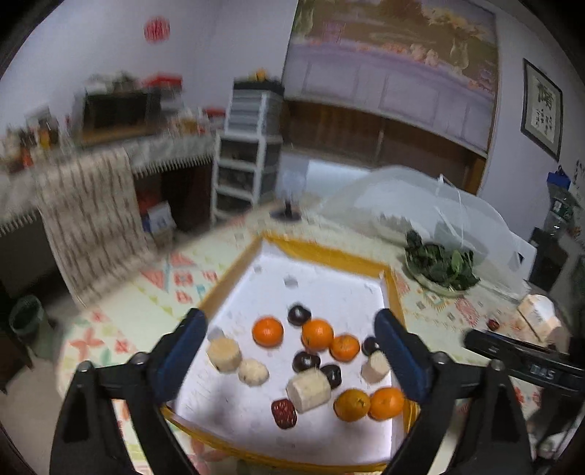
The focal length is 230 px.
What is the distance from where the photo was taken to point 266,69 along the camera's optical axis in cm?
131.7

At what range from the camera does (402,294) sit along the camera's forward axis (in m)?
0.367

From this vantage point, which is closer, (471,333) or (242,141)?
(471,333)

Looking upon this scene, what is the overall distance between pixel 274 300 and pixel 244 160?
1.347m

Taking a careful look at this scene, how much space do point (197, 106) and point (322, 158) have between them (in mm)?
1262

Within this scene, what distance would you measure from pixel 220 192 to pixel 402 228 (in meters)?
1.362

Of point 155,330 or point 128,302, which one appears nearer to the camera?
point 155,330

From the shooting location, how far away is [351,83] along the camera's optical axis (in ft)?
3.829

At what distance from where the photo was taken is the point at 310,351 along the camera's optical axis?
0.239m

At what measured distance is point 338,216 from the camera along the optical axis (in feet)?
1.862

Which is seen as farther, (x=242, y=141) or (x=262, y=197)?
(x=262, y=197)

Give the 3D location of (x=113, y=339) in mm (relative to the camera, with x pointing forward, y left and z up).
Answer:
(186, 208, -108)

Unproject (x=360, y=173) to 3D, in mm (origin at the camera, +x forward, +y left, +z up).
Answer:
(943, -315, 336)

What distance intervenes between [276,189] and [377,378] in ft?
5.457

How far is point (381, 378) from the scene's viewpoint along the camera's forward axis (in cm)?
19.6

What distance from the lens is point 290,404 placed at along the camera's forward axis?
16.2cm

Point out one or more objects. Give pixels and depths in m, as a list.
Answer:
- shallow yellow-rimmed white tray [322,255]: 0.382 m

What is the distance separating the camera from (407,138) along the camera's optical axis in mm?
1289
